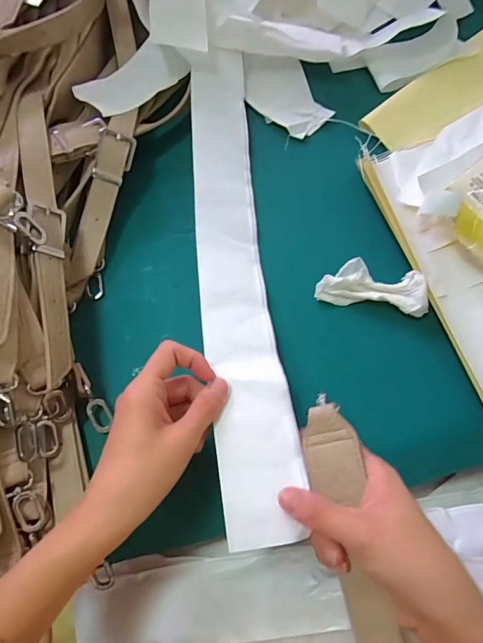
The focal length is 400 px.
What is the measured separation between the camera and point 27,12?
17.57 inches

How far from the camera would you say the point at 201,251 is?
37.3cm

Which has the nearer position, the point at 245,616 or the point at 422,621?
the point at 422,621

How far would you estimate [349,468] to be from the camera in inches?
10.71

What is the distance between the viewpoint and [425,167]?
1.333ft

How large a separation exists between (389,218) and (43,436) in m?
0.358

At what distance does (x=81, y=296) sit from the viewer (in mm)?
381

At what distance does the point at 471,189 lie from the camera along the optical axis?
13.74 inches

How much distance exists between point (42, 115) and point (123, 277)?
17.2 centimetres

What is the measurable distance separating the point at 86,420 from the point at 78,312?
103mm

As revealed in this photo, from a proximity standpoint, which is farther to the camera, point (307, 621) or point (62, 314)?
point (62, 314)

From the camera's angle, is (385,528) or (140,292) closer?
(385,528)

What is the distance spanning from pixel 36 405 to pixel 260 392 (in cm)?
17.0

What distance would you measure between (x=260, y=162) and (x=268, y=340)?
206 mm

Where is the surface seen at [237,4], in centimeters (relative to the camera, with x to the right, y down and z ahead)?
(-0.5, -37.5, 47.6)

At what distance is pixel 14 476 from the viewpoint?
11.45 inches

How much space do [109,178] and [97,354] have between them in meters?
0.171

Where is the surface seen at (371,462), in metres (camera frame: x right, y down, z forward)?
(0.088, 0.095, 0.273)

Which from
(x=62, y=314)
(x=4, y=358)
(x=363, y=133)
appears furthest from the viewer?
(x=363, y=133)

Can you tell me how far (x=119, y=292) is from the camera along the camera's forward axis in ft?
1.279

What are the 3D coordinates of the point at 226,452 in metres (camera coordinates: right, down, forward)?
(-0.011, 0.093, 0.285)

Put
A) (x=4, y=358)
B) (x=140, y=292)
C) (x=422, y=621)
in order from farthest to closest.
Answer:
(x=140, y=292), (x=4, y=358), (x=422, y=621)

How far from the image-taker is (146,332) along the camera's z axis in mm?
371
